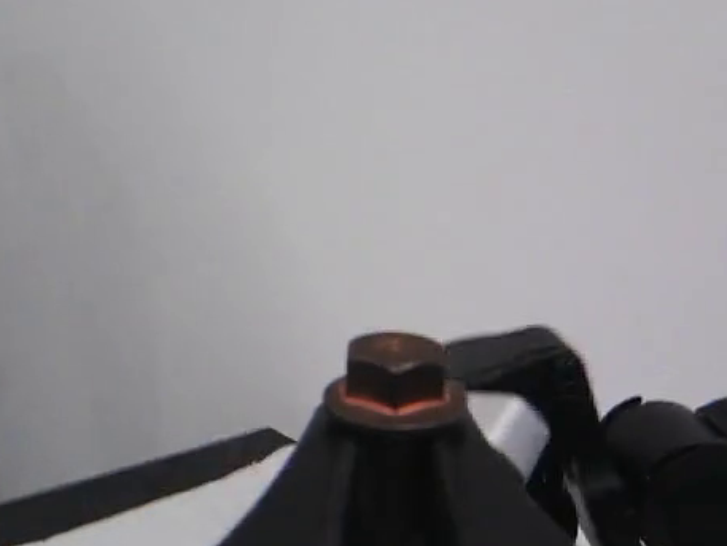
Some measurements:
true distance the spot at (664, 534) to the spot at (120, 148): 92.2 centimetres
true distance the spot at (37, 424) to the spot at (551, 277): 81.4 centimetres
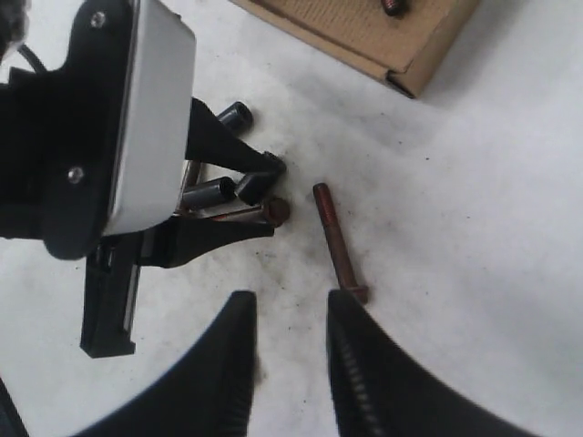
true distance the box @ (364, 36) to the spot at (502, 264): 15.1 centimetres
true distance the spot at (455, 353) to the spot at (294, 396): 10.0 centimetres
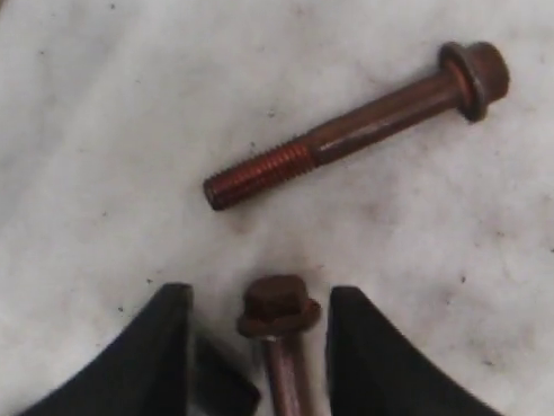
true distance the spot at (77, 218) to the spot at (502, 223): 10.8 centimetres
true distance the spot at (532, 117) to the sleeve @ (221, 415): 10.5 centimetres
